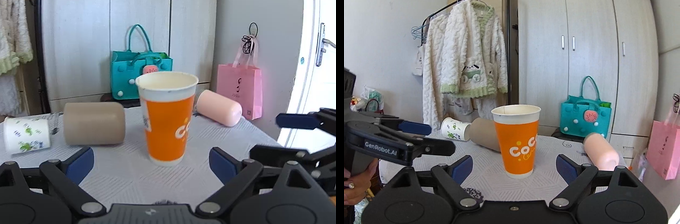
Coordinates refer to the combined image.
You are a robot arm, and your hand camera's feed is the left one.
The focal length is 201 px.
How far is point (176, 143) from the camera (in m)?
0.286
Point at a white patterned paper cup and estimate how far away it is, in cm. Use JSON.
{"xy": [26, 134], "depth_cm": 28.2}
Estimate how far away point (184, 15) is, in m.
1.103
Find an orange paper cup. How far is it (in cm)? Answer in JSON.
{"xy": [167, 122], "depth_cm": 26.6}
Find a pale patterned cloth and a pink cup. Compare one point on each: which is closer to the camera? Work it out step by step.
Pale patterned cloth: at (125, 173), depth ~ 28.7 cm
Pink cup: at (219, 108), depth ~ 43.1 cm
Depths: 28.7 < 43.1
Closer: pale patterned cloth
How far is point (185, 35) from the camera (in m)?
1.153
